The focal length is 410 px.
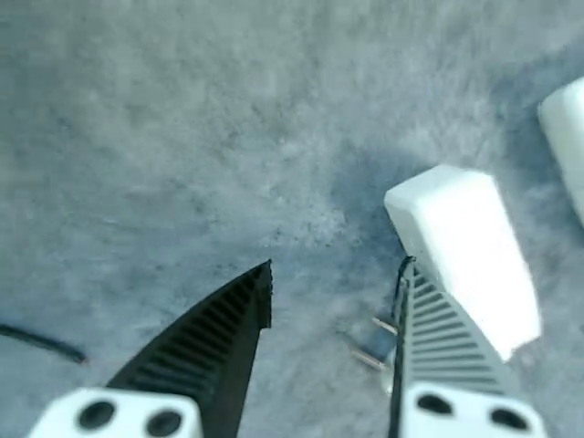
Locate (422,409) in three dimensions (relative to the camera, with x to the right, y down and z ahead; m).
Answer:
(0.024, 0.034, 0.075)

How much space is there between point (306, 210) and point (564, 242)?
80mm

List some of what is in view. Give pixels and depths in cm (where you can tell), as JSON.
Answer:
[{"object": "white outlet socket", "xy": [465, 256], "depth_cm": 10.8}, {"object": "plug", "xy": [387, 378]}]

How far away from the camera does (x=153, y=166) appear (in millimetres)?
138

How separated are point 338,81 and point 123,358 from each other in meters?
0.121

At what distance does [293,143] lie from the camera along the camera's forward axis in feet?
0.431

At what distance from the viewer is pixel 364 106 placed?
127 millimetres

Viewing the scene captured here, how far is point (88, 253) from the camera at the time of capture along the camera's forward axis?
0.145 metres

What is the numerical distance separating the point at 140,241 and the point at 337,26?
95 mm

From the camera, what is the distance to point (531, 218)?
12.6 centimetres

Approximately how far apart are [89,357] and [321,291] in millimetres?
89

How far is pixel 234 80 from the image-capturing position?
5.15 inches

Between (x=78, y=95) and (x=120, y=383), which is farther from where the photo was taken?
(x=78, y=95)

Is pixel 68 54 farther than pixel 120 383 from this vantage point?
Yes

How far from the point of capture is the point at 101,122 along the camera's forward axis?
0.139 metres

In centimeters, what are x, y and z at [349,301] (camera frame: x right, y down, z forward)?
(1.9, 2.7, 13.6)

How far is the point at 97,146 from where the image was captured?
14.0cm
